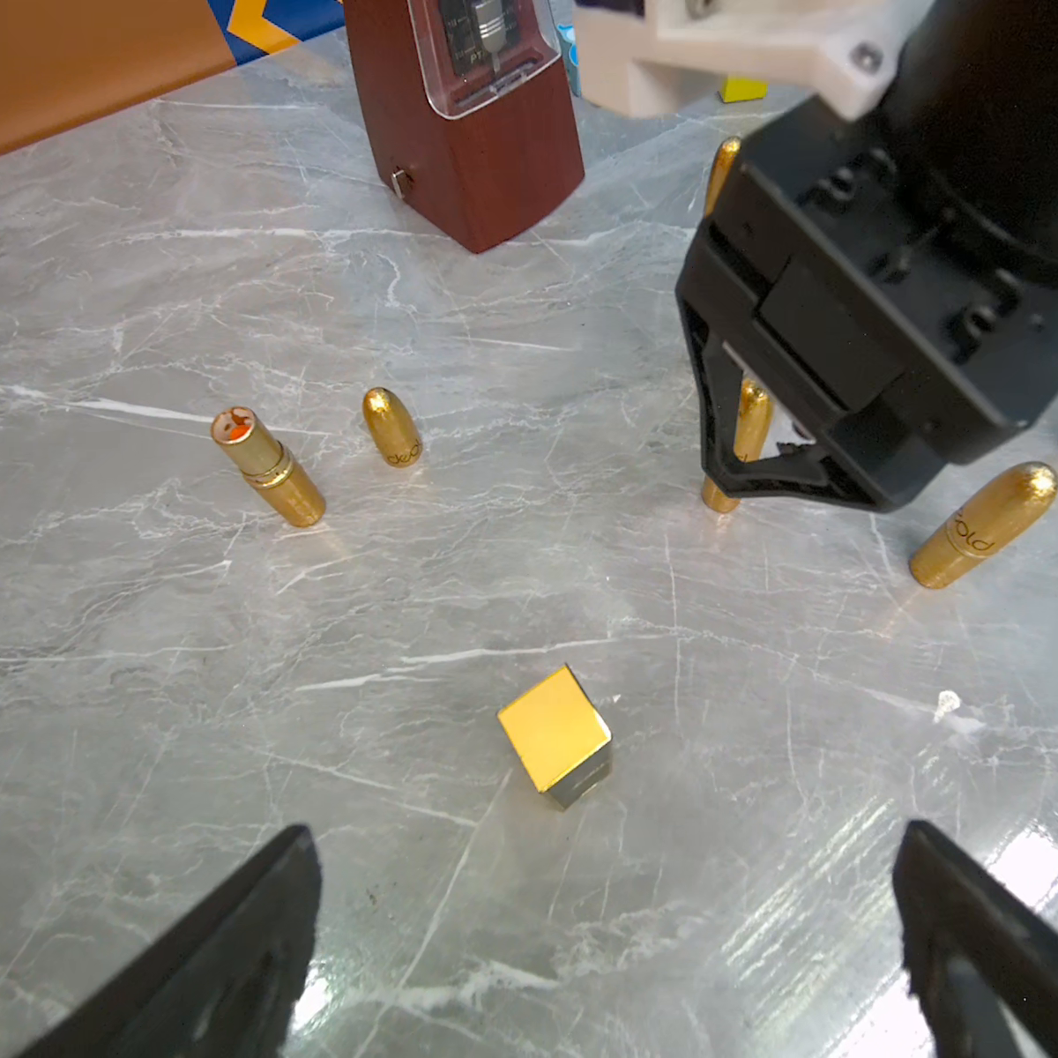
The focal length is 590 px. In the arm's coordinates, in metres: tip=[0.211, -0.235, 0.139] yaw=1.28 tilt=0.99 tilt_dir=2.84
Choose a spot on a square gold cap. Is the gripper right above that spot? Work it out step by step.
Square gold cap: at (555, 729)
Spot straight below the gripper: (605, 867)
Error right in the image ≈ -0.014 m
Error up in the image ≈ 0.028 m
Image right, in the arm's axes = (cos(yaw), sin(yaw)) = (cos(1.28), sin(1.28)) = (0.287, 0.958)
Image up, in the arm's axes = (-sin(yaw), cos(yaw)) = (-0.958, 0.287)
Move = error right × image right + error up × image up = -0.014 × (0.287, 0.958) + 0.028 × (-0.958, 0.287) = (-0.031, -0.005) m
New position = tip + move = (0.211, -0.235) + (-0.031, -0.005) = (0.180, -0.240) m
Length of the move = √((-0.031)² + (-0.005)²) = 0.031 m
Lined up (within 0.02 m)? 0.031 ≥ 0.02, so no
